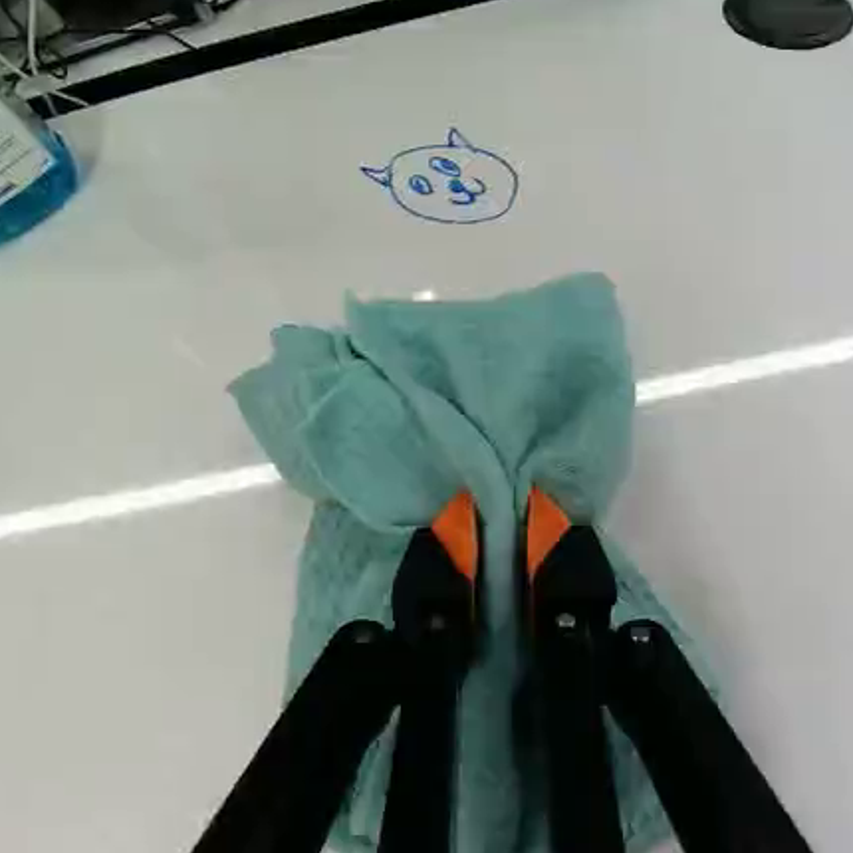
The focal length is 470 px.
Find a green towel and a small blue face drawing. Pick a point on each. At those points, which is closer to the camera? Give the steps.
Green towel: pixel (500, 395), depth ≈ 17.3 cm
Small blue face drawing: pixel (451, 181), depth ≈ 29.7 cm
Depths: 17.3 < 29.7
Closer: green towel
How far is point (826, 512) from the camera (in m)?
0.20
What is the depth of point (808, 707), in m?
0.18
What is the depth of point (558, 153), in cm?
29.8
